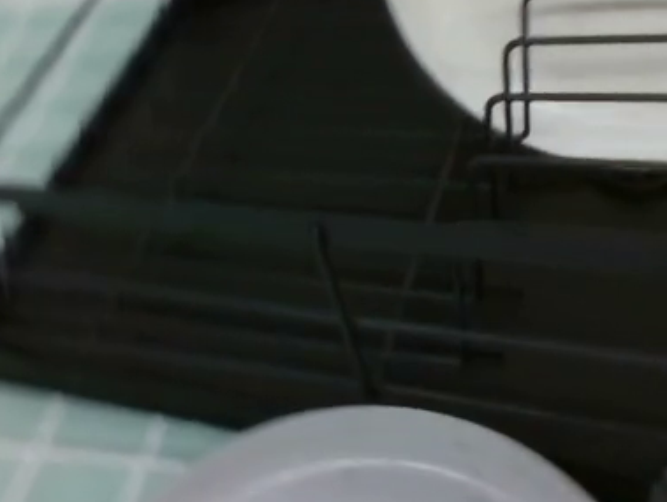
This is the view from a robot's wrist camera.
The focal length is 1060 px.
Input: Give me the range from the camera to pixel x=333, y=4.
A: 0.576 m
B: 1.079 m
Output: A
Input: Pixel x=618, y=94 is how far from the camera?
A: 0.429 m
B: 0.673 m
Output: A
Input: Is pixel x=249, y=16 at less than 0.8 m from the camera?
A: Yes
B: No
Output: A
